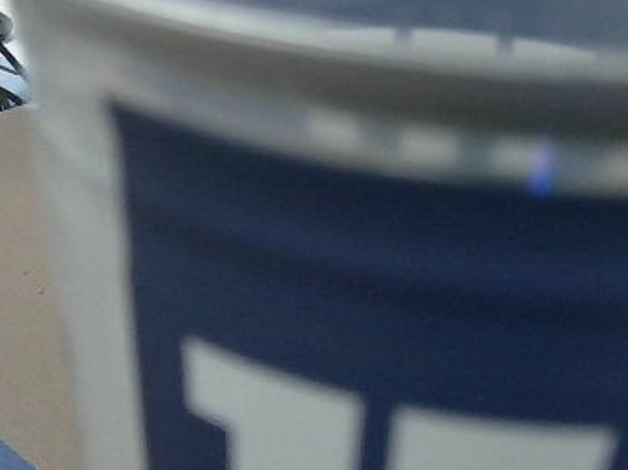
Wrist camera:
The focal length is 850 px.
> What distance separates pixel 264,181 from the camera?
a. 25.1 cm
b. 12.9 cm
b
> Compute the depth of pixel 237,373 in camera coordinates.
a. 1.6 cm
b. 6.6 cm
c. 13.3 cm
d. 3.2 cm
c
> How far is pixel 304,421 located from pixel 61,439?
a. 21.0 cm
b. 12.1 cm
a
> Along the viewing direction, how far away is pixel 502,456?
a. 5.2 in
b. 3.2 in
a
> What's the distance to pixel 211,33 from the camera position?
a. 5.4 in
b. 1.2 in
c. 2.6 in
a
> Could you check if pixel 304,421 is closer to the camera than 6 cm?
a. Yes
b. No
b
